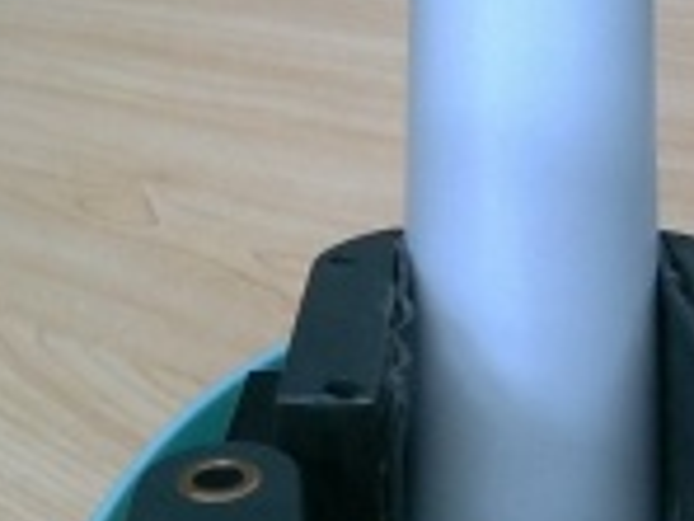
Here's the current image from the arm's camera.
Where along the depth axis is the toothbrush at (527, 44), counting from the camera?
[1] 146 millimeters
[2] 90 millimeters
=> [2]
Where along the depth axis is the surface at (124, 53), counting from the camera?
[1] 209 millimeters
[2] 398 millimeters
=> [2]
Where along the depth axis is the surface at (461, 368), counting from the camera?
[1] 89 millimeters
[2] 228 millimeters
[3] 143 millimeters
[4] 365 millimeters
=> [1]
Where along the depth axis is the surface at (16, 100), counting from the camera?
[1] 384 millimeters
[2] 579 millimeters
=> [1]
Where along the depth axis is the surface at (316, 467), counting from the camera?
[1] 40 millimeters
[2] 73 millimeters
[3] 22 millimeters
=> [2]
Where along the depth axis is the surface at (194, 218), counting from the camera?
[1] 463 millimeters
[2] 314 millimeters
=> [2]
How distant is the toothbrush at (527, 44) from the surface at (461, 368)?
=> 29 millimeters
